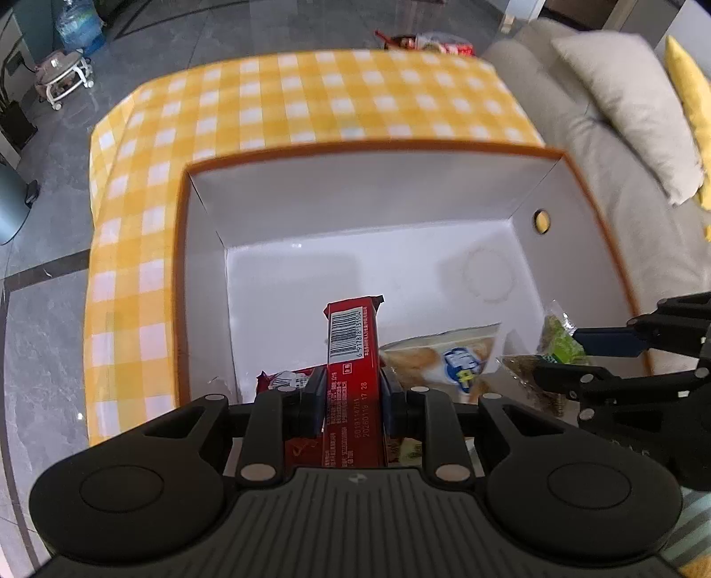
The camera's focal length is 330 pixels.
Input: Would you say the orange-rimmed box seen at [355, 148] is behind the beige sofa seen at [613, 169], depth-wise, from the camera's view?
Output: no
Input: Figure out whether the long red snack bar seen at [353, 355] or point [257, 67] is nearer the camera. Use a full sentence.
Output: Of point [257, 67] and the long red snack bar seen at [353, 355], the shallower in depth is the long red snack bar seen at [353, 355].
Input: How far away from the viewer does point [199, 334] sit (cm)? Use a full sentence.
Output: From the viewpoint of this photo, point [199, 334] is 17.8cm away.
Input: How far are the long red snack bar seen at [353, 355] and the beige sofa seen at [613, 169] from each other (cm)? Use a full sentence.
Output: The distance separating the long red snack bar seen at [353, 355] and the beige sofa seen at [613, 169] is roughly 61.2cm.
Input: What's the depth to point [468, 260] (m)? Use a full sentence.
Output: Looking through the camera, point [468, 260] is about 0.305m away.
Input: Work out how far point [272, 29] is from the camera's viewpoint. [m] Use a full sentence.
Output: Looking through the camera, point [272, 29] is about 1.133m away.
